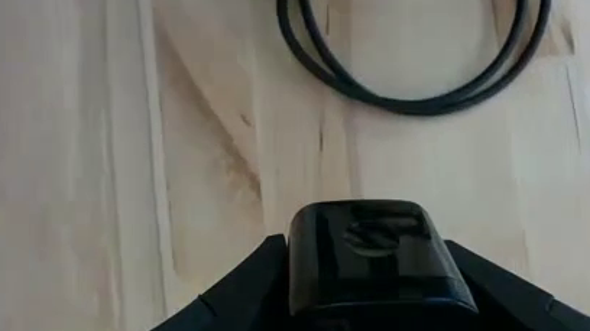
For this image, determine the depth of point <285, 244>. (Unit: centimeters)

approx. 10.1 cm

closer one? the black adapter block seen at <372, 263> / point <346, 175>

the black adapter block seen at <372, 263>

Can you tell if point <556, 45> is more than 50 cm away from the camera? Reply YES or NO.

NO

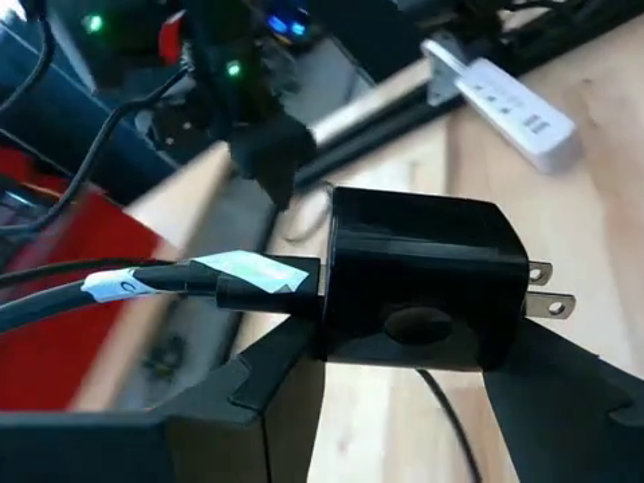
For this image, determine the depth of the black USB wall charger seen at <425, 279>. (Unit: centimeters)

approx. 8.1 cm

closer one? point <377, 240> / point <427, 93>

point <377, 240>

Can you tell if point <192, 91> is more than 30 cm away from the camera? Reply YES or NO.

YES

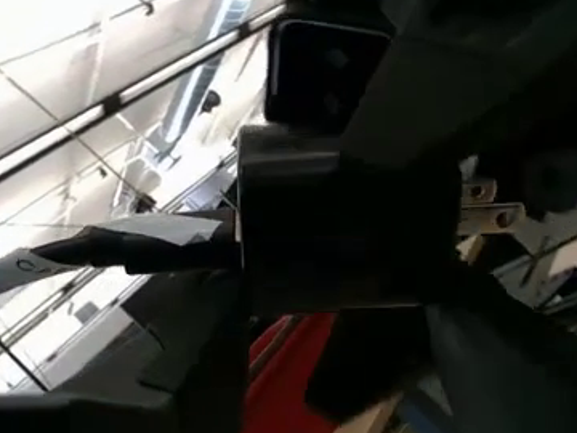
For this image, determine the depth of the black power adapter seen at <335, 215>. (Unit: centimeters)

approx. 9.5 cm

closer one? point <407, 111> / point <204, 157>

point <407, 111>

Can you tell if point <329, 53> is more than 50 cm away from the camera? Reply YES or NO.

NO

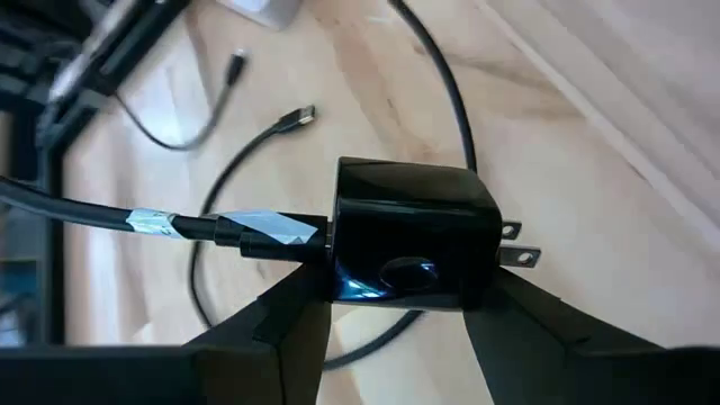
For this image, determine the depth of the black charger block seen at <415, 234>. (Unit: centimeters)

approx. 8.4 cm

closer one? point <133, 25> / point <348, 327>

point <348, 327>

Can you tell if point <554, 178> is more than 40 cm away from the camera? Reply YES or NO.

NO

